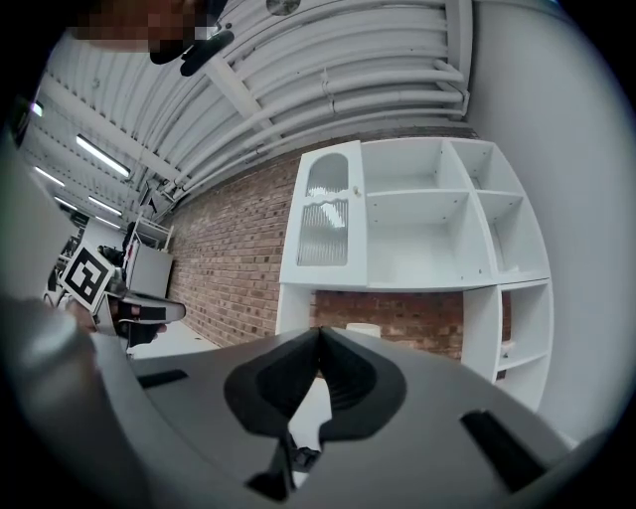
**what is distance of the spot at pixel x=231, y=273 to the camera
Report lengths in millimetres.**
1077 millimetres

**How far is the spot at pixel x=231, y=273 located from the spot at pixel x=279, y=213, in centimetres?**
62.0 centimetres

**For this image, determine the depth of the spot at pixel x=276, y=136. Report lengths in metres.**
1.196 metres

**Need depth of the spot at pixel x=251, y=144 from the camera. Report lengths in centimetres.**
118.5 centimetres

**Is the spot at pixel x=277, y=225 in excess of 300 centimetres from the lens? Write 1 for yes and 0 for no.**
0

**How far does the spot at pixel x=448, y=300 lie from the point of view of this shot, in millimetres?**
547 millimetres

